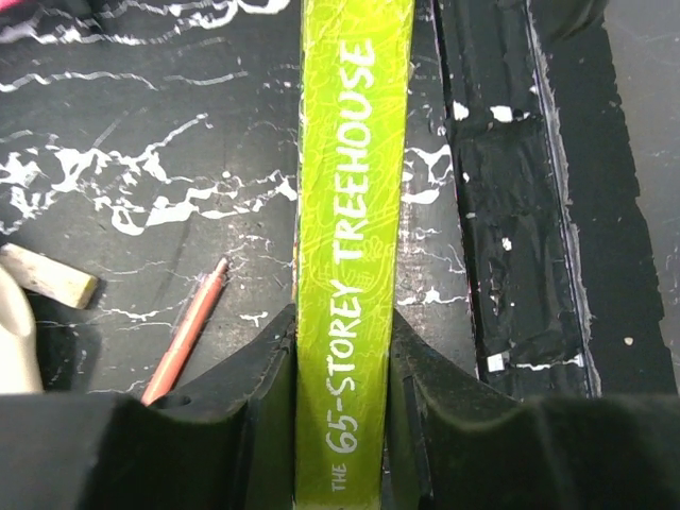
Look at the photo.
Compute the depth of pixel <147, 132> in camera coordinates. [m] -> 0.295
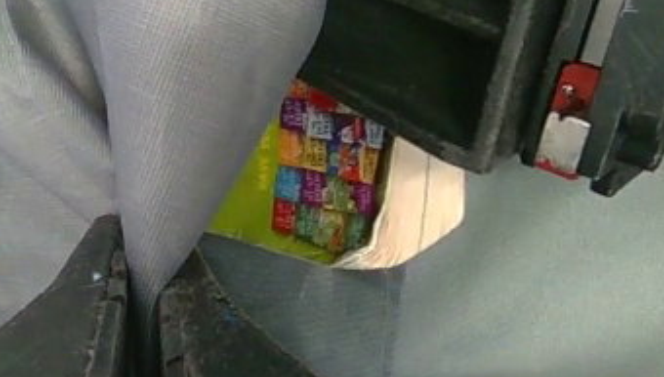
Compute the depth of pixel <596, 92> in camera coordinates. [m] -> 0.138
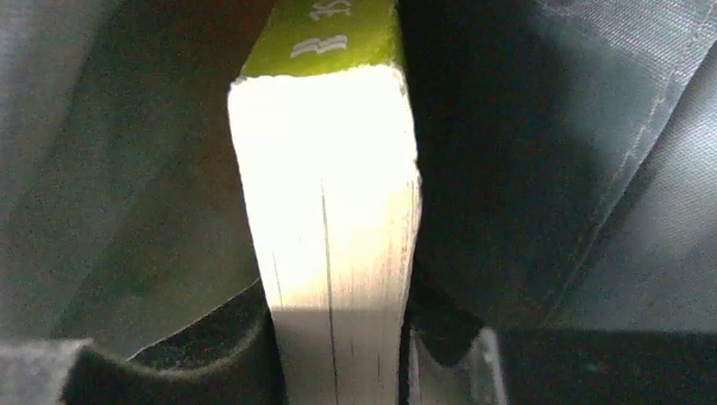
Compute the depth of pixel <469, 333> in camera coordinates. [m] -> 0.081
